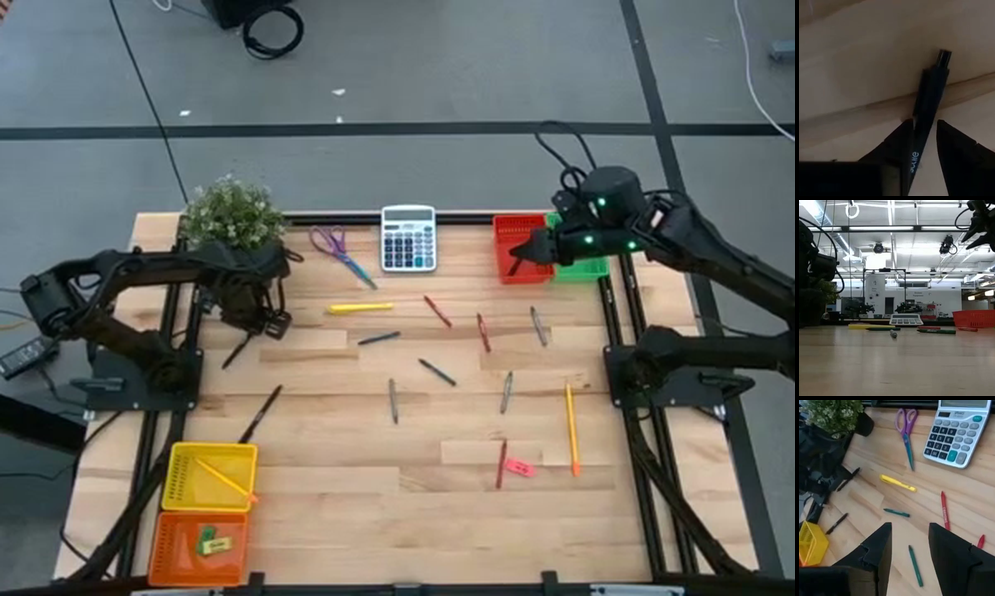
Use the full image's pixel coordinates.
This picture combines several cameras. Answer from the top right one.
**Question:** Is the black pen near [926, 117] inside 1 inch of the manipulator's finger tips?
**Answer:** Yes

